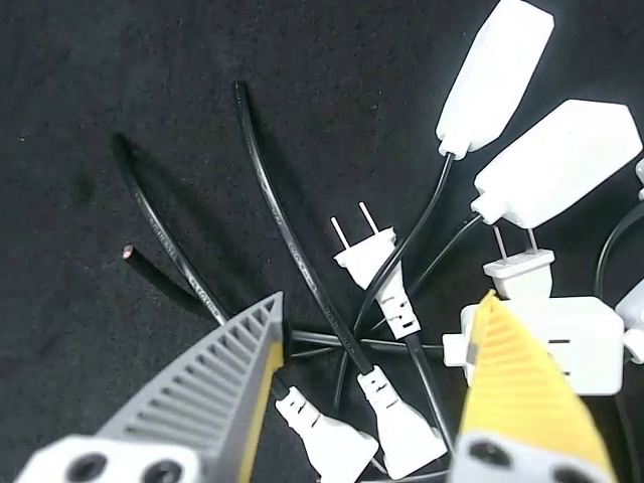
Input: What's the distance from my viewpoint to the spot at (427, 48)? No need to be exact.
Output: 19 cm.
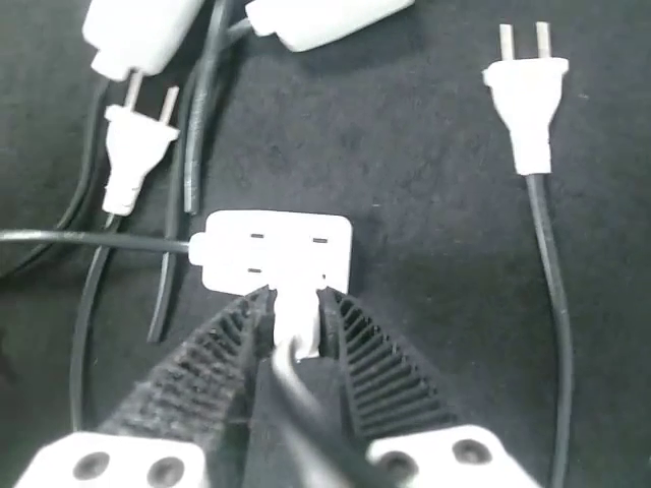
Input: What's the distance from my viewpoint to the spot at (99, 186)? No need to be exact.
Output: 18 cm.
